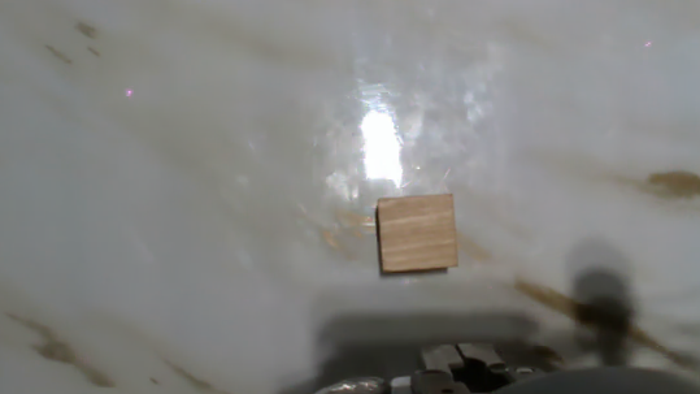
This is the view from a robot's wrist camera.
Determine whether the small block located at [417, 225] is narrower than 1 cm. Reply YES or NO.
NO
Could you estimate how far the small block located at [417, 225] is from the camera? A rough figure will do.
Its depth is about 23 cm.
